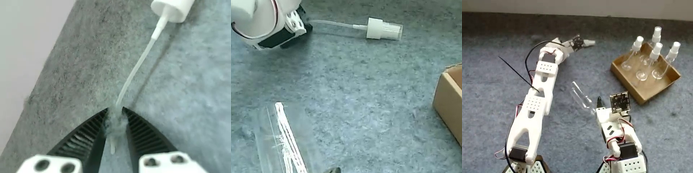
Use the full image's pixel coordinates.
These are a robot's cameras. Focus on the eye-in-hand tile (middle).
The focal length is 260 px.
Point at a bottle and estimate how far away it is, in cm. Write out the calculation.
Pixel: (284, 153)
Opposite edges: (259, 158), (316, 146)
Apparent size = sqrt((316 - 259)^2 + (158 - 146)^2) = 58 px
Actual size: about 4.6 cm
Depth = focal length * actual size / apparent size = 260 * 4.6 / 58 = 20.6 cm
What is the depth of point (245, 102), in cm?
24.7
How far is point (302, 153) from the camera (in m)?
0.215
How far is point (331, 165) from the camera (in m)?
0.209
